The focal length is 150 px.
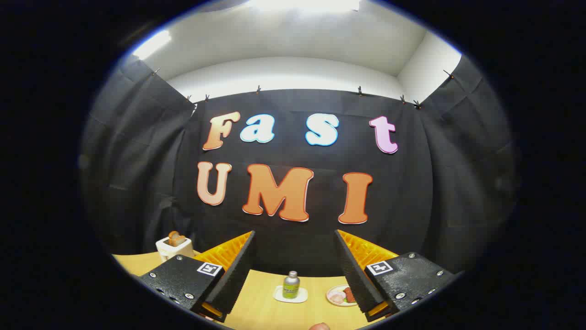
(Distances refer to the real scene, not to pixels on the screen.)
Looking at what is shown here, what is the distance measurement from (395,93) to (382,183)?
1.142 meters

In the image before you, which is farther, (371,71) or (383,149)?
(371,71)

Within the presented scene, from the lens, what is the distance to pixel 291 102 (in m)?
0.905

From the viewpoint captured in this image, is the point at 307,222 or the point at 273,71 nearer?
the point at 307,222

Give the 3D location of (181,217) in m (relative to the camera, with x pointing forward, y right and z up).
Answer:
(0.822, -0.858, -0.397)

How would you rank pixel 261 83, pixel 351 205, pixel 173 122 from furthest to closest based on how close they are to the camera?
pixel 261 83
pixel 173 122
pixel 351 205

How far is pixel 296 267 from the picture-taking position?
665 millimetres

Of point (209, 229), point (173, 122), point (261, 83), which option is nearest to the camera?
point (209, 229)

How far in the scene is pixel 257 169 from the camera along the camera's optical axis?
0.808 metres

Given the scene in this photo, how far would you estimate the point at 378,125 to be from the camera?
2.648 feet

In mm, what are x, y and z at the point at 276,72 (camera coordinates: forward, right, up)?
(1146, -196, 1104)

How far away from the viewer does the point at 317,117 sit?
2.804ft

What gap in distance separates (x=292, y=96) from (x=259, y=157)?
54.5 centimetres

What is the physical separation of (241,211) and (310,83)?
4.128 ft

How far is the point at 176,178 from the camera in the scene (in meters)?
0.873

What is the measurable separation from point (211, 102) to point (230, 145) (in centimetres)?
60.3

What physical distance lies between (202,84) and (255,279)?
2108 mm

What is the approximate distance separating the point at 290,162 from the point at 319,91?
622 millimetres

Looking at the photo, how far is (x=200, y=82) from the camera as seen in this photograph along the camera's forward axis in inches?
47.55

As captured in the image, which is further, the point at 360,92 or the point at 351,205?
the point at 360,92

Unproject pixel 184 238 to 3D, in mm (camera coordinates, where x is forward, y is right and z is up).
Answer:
(521, -563, -387)

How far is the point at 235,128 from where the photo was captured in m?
0.913

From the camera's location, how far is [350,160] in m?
0.773
